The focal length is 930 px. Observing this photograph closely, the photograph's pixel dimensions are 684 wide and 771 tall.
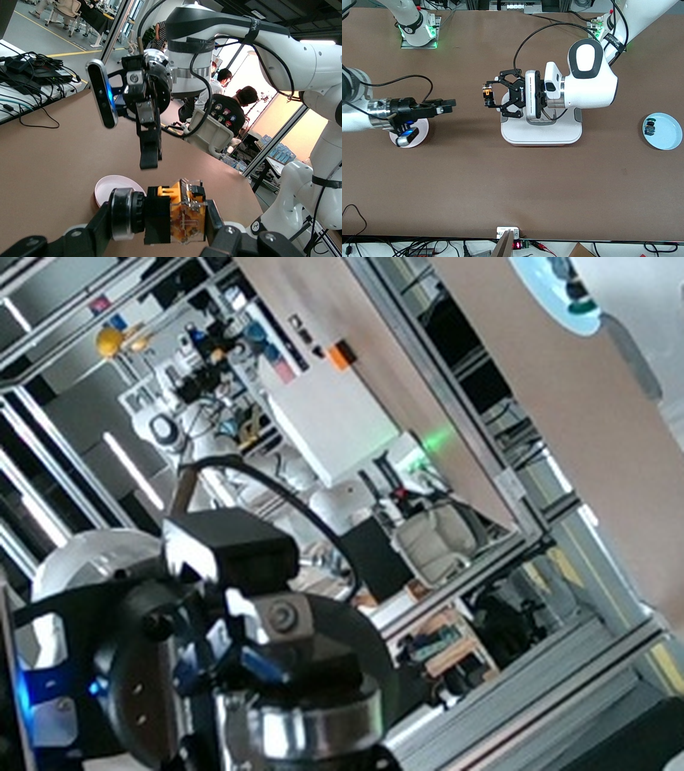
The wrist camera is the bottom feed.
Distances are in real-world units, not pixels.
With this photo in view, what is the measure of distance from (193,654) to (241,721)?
7.1cm

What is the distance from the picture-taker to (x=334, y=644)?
254 mm

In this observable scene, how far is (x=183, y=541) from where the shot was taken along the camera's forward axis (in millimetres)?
298

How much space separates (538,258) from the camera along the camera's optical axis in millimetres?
1034

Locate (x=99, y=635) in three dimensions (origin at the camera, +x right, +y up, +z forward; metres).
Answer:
(-0.096, -0.048, 0.367)

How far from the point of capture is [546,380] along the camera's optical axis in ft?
4.37

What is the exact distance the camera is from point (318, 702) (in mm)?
233

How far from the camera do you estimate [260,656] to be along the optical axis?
25.4 cm

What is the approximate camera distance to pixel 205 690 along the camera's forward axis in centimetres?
31.4

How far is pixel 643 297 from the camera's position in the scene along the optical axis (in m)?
0.51

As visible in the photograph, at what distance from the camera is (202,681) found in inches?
12.28

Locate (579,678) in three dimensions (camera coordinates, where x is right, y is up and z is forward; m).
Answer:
(0.427, -0.297, 1.660)

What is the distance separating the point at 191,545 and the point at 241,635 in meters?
0.04

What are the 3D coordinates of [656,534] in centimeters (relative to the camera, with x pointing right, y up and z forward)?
(44.7, -3.0, 132.3)
